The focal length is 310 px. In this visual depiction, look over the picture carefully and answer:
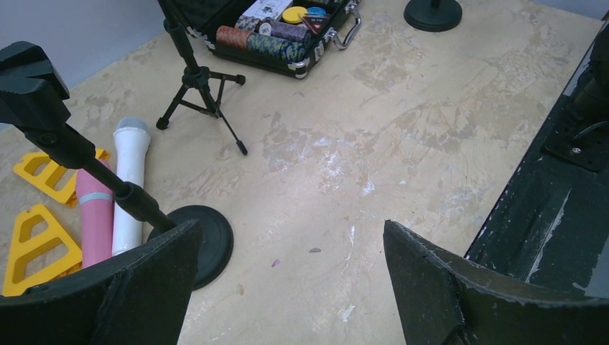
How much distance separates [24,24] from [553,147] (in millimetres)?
844

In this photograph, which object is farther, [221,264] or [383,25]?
[383,25]

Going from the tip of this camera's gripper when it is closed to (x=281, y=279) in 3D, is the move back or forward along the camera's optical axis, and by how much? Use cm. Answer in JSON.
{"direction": "forward", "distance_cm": 21.3}

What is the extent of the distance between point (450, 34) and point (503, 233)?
1.299 ft

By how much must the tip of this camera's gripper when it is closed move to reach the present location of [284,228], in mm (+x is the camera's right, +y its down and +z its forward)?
(-23, 43, 247)

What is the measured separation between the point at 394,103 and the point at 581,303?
48.1cm

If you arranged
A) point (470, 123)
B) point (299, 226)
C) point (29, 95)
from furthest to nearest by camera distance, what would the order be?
point (470, 123)
point (299, 226)
point (29, 95)

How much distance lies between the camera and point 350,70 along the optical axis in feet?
1.790

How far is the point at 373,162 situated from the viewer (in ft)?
1.438

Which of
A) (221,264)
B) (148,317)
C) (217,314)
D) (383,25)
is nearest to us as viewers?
(148,317)

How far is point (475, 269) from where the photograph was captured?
0.286ft

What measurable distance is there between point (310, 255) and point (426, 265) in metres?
0.289

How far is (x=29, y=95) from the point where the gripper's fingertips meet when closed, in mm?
147

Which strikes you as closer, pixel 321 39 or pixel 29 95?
pixel 29 95

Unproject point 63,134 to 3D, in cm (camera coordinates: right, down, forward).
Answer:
(-15.7, -2.6, 19.5)

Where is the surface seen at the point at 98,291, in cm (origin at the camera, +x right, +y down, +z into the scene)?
(-5.0, 2.8, 7.3)

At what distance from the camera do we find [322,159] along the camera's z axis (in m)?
0.447

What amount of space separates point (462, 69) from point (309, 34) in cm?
27.2

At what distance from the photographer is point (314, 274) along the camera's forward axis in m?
0.361

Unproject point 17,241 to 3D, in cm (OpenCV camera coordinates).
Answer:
(-37.8, 8.5, 39.6)

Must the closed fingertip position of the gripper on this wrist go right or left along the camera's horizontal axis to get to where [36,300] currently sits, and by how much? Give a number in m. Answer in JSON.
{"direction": "left", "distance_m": 0.044}

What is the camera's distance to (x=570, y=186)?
15.23 inches

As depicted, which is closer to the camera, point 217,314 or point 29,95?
point 29,95

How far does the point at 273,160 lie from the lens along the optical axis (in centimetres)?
45.3

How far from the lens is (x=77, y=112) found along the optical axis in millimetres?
540

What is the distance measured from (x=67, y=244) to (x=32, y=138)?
0.879ft

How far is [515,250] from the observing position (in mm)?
353
